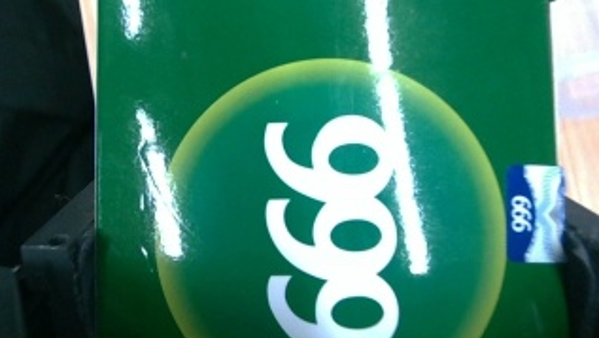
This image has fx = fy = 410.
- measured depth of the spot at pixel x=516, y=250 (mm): 71
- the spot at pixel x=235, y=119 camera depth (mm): 67
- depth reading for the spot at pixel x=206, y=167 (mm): 67
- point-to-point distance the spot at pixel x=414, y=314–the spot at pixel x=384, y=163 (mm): 25
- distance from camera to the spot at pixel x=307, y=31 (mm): 67
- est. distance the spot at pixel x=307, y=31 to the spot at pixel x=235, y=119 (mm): 19
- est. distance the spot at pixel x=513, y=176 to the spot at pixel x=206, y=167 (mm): 51
